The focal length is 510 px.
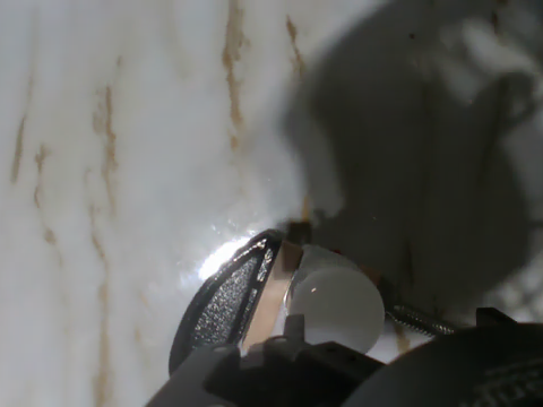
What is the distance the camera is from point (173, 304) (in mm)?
360

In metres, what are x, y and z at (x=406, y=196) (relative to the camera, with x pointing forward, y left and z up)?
(0.358, -0.096, 0.005)

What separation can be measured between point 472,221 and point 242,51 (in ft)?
0.66

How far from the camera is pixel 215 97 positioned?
1.187 ft

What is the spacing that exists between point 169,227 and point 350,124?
146 mm

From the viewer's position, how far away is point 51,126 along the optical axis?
364 millimetres

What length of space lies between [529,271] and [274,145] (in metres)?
0.20

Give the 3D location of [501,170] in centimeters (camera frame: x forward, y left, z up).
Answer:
(35.6, -16.4, 2.4)

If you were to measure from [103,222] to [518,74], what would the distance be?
0.31 m

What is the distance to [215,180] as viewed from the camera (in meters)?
0.36

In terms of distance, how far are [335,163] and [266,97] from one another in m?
0.07

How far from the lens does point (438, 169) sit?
35.7cm

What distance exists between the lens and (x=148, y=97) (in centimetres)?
36.3

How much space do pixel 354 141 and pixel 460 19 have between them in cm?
11.5

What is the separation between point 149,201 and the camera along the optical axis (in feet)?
1.19

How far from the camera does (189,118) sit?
0.36 meters

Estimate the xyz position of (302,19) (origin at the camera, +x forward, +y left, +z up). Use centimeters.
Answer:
(36.1, -2.2, 13.0)

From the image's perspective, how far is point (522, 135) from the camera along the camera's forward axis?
0.36 meters
